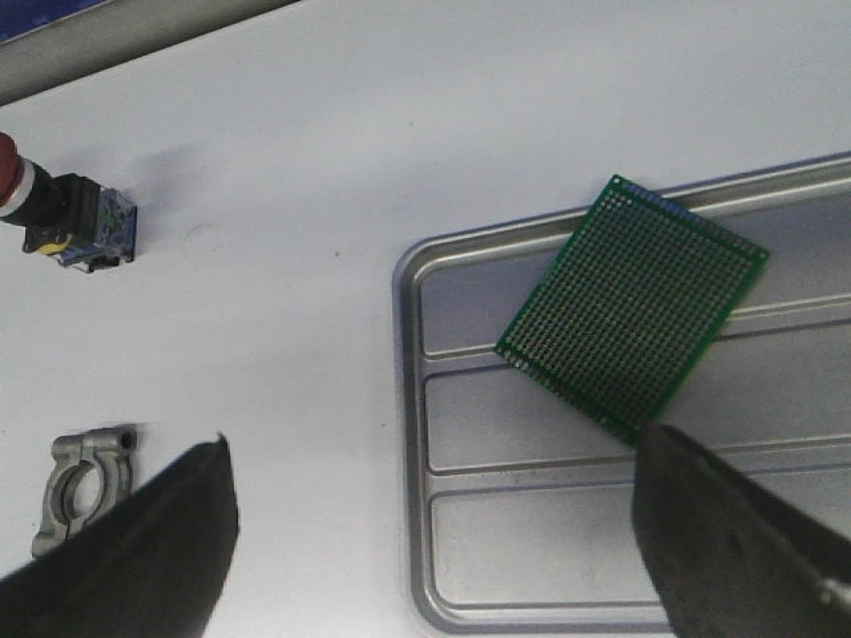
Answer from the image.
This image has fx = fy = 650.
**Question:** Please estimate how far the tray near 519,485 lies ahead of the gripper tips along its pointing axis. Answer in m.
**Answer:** Close to 0.098 m.

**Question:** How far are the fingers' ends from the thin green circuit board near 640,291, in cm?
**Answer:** Around 14.7 cm, I'd say.

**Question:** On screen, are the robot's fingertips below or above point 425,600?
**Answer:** The robot's fingertips appear above point 425,600 in the shot.

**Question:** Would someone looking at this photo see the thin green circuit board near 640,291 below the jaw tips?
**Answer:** No.

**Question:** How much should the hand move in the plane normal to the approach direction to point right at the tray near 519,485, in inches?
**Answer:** You'd move 1.2 in to the right and 2.8 in down.

